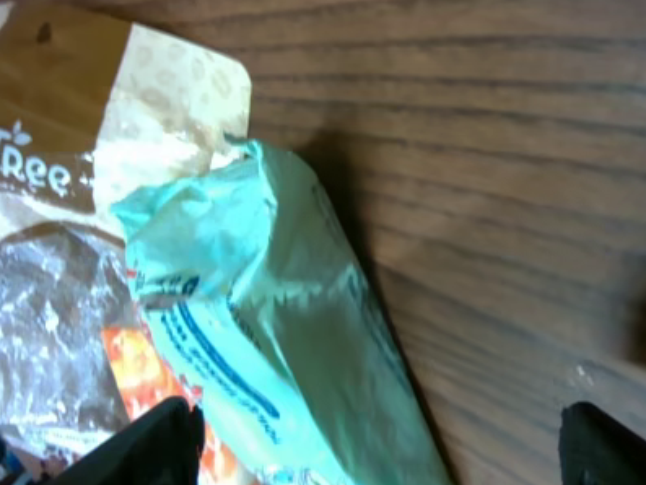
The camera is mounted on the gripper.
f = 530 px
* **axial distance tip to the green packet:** 2.5 centimeters
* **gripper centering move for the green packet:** left: 3.0 centimeters; up: 1.4 centimeters
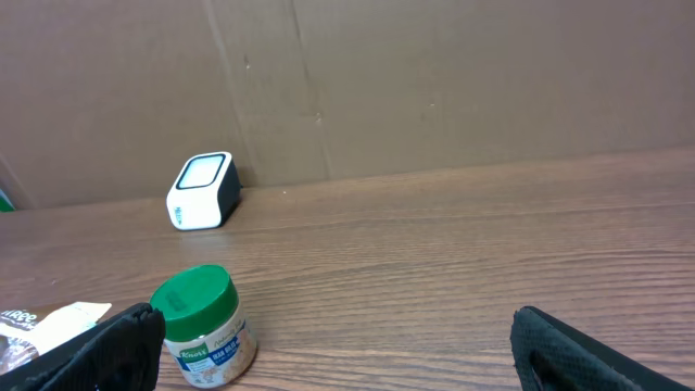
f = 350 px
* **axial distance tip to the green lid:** 14.5 centimeters
